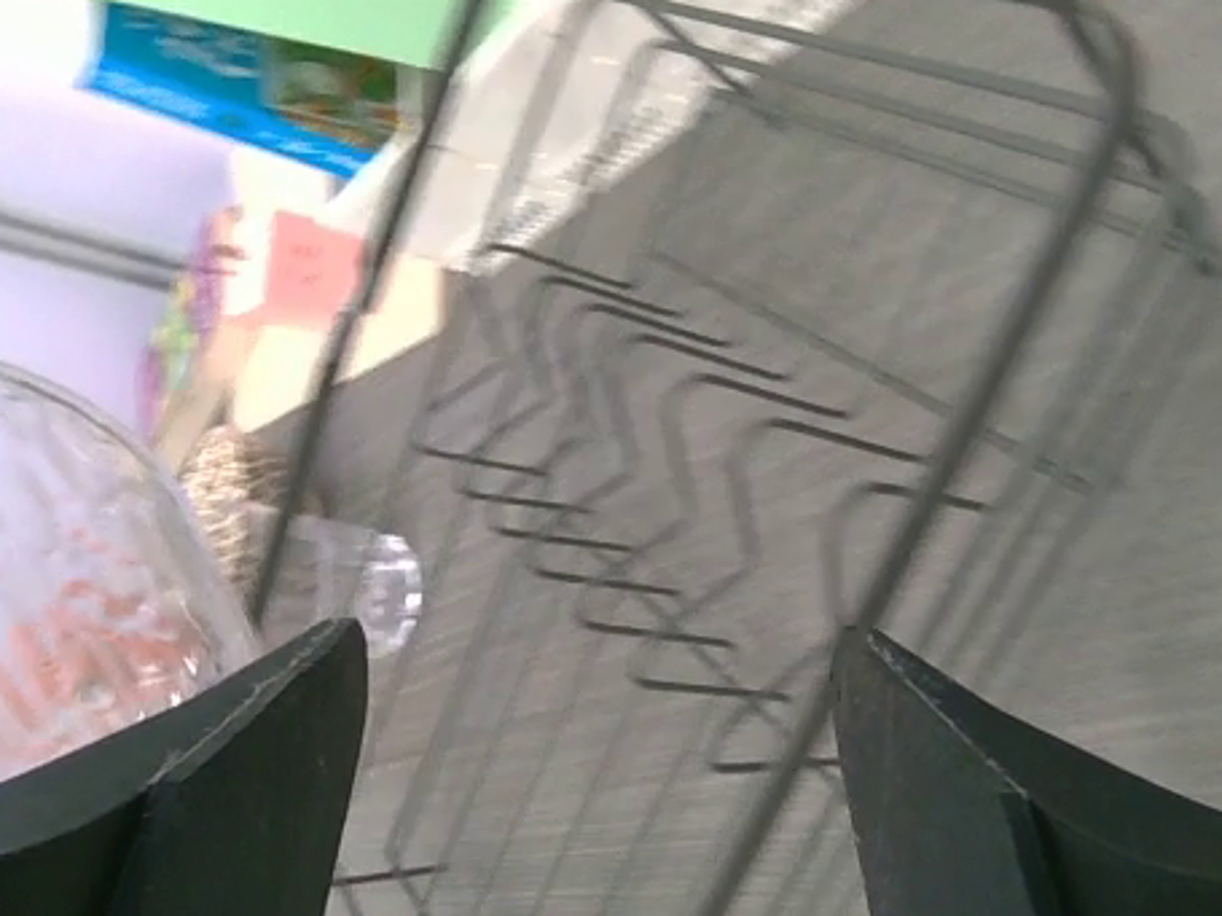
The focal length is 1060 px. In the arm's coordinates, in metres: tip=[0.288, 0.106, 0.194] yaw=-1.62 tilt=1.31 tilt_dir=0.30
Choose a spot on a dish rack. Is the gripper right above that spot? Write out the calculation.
Dish rack: at (839, 345)
Where the gripper would land: (1165, 710)
Offset right in the picture ≈ -0.089 m
Offset up in the picture ≈ 0.125 m
Picture right, in the arm's axes = (cos(yaw), sin(yaw)) = (cos(-1.62), sin(-1.62)) = (-0.049, -0.999)
Picture up, in the arm's axes = (-sin(yaw), cos(yaw)) = (0.999, -0.049)
Move = offset right × picture right + offset up × picture up = -0.089 × (-0.049, -0.999) + 0.125 × (0.999, -0.049) = (0.129, 0.083) m
New position = tip + move = (0.288, 0.106) + (0.129, 0.083) = (0.417, 0.189) m
Length of the move = √(0.129² + 0.083²) = 0.153 m
Lined up (within 0.02 m)? 0.153 ≥ 0.02, so no
